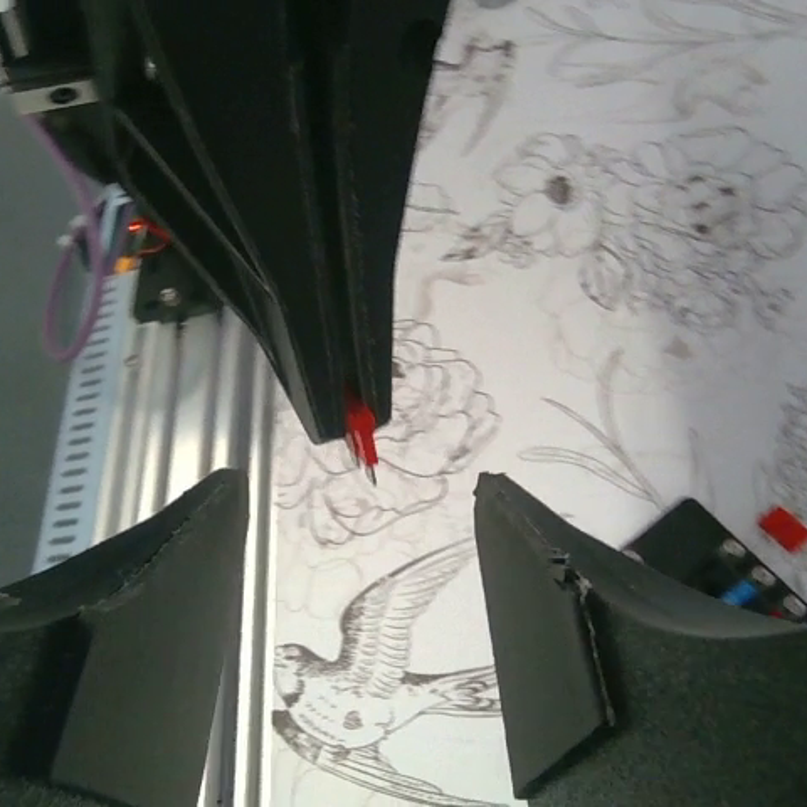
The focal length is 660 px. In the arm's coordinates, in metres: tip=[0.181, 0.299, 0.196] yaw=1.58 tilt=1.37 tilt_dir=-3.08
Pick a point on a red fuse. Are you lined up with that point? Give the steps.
Red fuse: pixel (777, 522)
Going straight down, the gripper lands at: (474, 627)
Offset right in the picture ≈ 0.138 m
Offset up in the picture ≈ 0.036 m
Picture right, in the arm's axes = (cos(yaw), sin(yaw)) = (cos(1.58), sin(1.58)) = (-0.009, 1.000)
Picture up, in the arm's axes = (-sin(yaw), cos(yaw)) = (-1.000, -0.009)
Move = offset right · picture right + offset up · picture up = 0.138 · (-0.009, 1.000) + 0.036 · (-1.000, -0.009) = (-0.037, 0.138) m
New position = tip + move = (0.181, 0.299) + (-0.037, 0.138) = (0.144, 0.437) m
Length of the move = √((-0.037)² + 0.138²) = 0.143 m
Lined up (within 0.02 m)? 0.143 ≥ 0.02, so no
